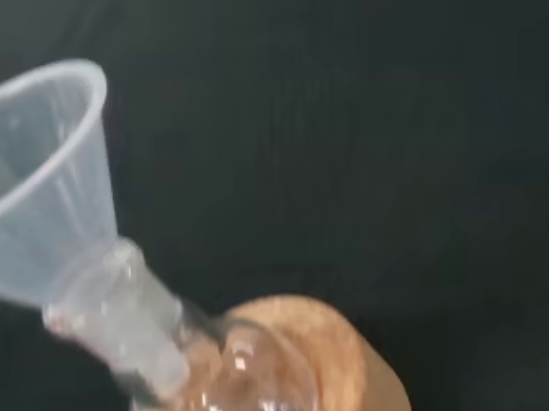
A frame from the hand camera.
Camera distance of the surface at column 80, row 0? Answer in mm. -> 612 millimetres
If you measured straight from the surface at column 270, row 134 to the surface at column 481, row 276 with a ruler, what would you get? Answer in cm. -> 14 centimetres
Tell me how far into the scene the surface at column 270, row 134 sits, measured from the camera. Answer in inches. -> 16 inches
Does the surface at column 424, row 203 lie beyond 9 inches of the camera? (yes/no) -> yes
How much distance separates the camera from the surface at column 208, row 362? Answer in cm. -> 23 centimetres
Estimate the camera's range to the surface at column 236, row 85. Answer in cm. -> 45 centimetres
